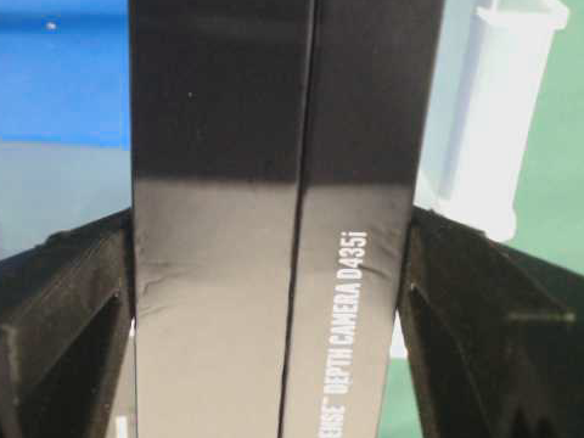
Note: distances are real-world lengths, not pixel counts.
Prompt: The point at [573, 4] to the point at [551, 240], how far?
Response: distance from the point at [573, 4] to the point at [551, 240] is roughly 137 millimetres

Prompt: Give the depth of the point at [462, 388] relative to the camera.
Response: The point at [462, 388] is at a depth of 125 millimetres.

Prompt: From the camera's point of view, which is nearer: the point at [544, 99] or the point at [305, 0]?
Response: Of the two, the point at [544, 99] and the point at [305, 0], the one nearest the camera is the point at [305, 0].

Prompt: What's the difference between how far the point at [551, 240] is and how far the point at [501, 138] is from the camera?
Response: The depth gap between the point at [501, 138] and the farther point at [551, 240] is 197 millimetres.

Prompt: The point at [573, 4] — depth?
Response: The point at [573, 4] sits 412 millimetres from the camera.

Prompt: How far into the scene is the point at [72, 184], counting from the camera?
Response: The distance from the camera to the point at [72, 184] is 442 millimetres.

